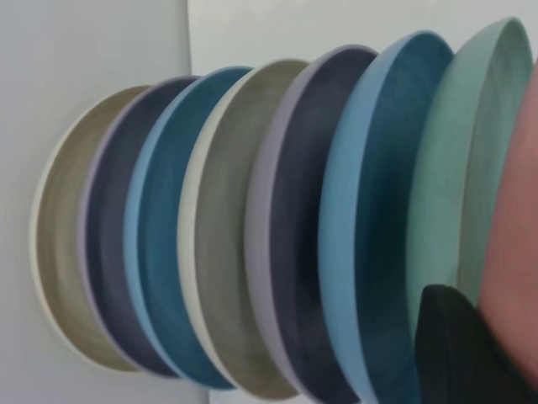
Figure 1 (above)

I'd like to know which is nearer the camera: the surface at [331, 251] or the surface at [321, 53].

The surface at [331, 251].

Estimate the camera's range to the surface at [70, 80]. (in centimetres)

37.4 cm.

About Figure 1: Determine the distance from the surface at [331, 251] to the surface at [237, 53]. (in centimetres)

28.6 cm.

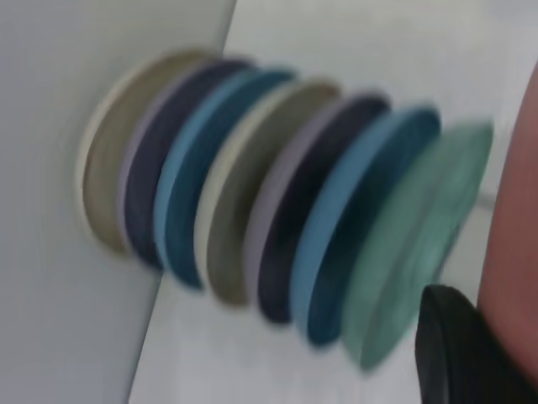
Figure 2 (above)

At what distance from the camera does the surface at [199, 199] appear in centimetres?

33.7 cm.

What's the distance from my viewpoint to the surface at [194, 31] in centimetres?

49.1 cm.

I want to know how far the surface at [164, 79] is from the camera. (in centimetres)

37.3 cm.

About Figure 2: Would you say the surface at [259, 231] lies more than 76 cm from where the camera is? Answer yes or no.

No.

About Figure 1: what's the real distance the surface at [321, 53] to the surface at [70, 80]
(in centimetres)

18.9 cm.

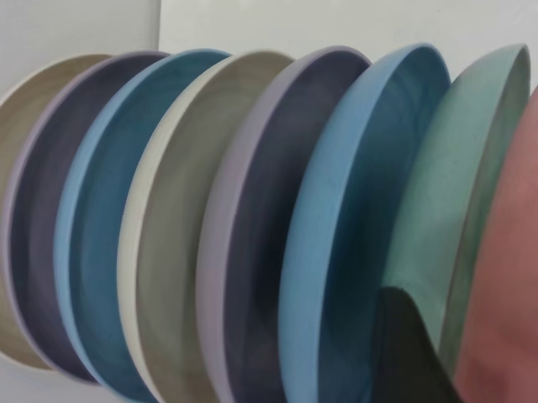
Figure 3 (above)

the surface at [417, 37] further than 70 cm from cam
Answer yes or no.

No.

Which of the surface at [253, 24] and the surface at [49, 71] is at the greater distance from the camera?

The surface at [253, 24].

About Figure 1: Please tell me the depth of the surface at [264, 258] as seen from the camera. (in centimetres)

21.5 cm.

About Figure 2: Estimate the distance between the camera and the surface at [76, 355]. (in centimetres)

52.2 cm.

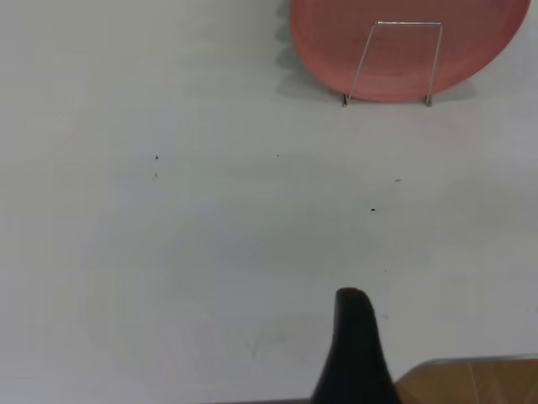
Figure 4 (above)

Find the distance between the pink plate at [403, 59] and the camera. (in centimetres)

49.8 cm.

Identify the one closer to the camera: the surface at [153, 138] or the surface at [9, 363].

The surface at [9, 363].

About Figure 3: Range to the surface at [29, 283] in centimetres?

23.4 cm.

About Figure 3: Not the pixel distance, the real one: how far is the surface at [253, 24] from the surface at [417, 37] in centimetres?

12.5 cm.

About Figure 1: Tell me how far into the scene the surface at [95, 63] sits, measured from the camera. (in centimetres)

39.0 cm.

